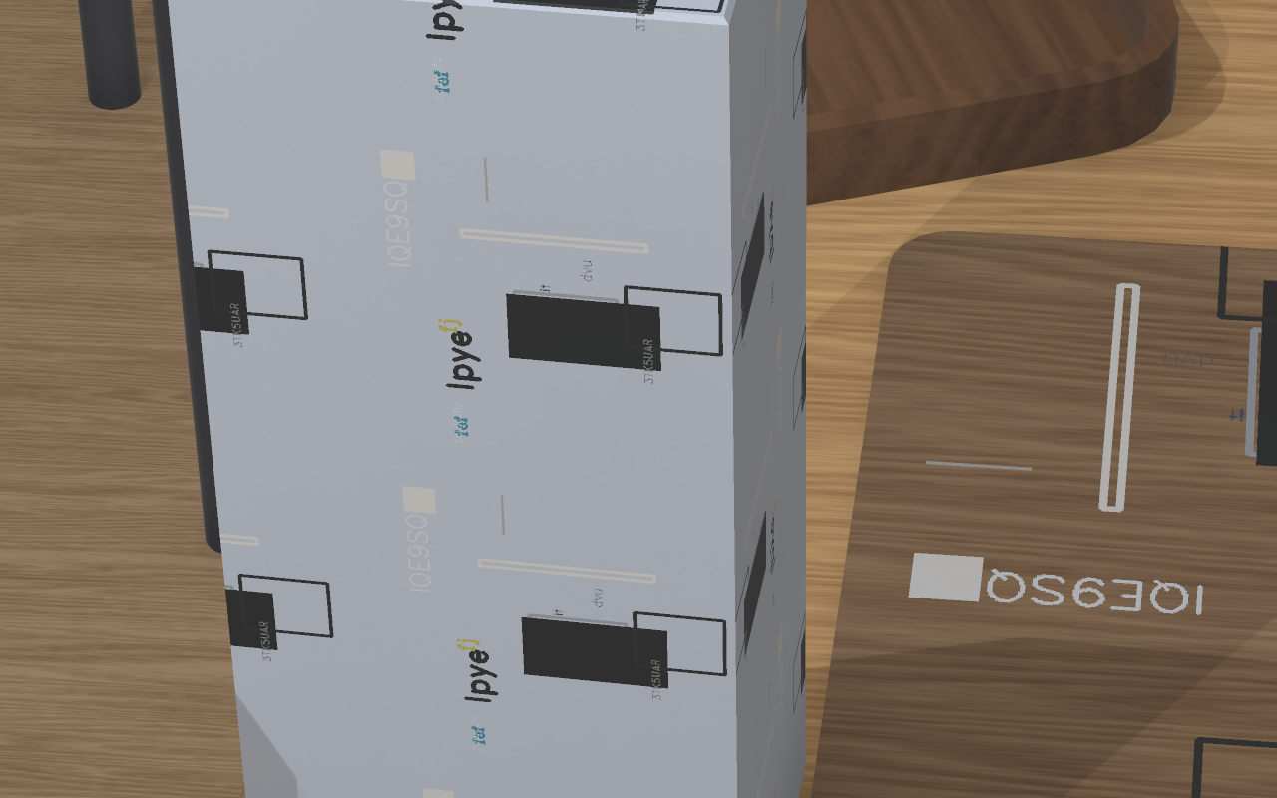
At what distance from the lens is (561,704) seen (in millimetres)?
695

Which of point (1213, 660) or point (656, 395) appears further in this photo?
point (1213, 660)

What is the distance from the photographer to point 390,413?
66.7 centimetres

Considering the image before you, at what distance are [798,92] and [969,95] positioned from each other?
0.224 m

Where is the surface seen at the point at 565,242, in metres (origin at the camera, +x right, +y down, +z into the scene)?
(-0.010, -0.021, 0.643)

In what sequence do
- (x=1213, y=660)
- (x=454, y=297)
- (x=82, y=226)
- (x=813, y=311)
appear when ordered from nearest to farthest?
(x=454, y=297), (x=1213, y=660), (x=813, y=311), (x=82, y=226)

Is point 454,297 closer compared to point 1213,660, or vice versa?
point 454,297

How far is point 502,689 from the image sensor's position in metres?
0.696

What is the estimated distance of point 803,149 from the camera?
2.334ft

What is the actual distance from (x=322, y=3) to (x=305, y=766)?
13.9 cm

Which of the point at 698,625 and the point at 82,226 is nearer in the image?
the point at 698,625

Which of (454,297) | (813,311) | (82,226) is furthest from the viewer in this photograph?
(82,226)

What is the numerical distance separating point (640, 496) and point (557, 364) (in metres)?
0.025

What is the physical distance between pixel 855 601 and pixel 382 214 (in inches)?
8.00

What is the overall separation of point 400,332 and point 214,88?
0.149ft

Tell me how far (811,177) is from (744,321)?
0.259 m

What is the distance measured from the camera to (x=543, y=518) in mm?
674

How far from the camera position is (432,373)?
2.169 ft

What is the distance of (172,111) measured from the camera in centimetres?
205.3

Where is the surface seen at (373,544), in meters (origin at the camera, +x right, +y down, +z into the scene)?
(-0.038, 0.021, 0.682)

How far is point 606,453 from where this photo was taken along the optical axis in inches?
26.17

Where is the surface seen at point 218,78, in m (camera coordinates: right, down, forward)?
(-0.057, -0.043, 0.636)

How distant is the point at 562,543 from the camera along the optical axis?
676 mm
